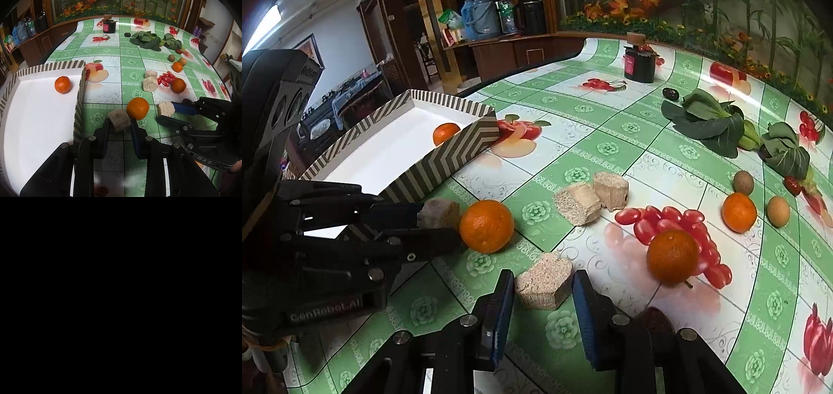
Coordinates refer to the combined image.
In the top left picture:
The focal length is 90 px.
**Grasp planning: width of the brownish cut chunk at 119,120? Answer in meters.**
~0.022 meters.

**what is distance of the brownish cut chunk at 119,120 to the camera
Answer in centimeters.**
~10.9 centimeters.

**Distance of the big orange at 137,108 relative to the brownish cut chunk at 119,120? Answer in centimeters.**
~3.1 centimeters.

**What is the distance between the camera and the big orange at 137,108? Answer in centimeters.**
~12.3 centimeters.

